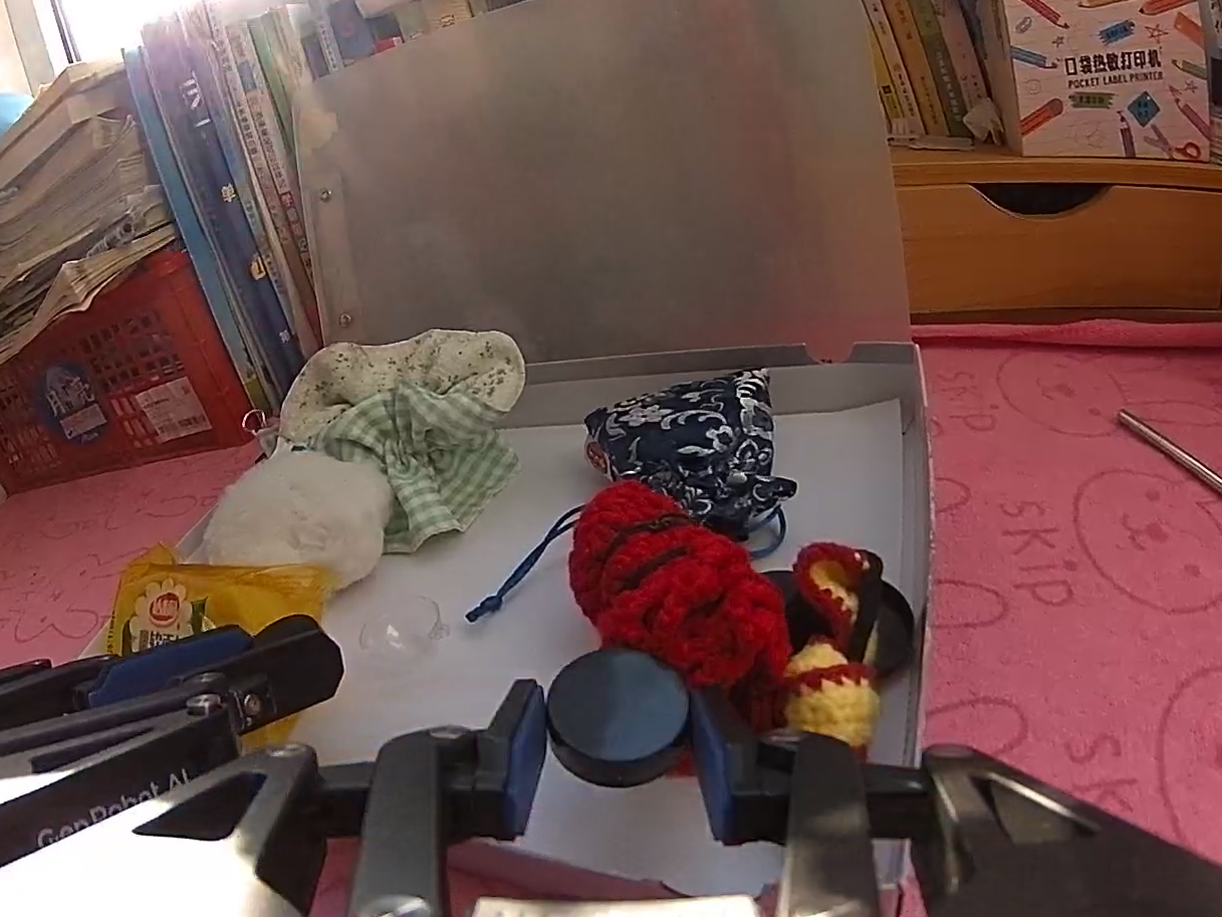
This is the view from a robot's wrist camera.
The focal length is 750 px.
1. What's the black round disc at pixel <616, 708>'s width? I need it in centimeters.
Close to 2.4 centimeters.
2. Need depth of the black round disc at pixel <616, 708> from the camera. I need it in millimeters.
That's 126 millimeters.
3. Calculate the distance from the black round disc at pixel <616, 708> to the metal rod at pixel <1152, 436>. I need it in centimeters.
~25.7 centimeters
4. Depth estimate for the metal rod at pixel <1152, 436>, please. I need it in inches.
Roughly 9.7 inches from the viewpoint.
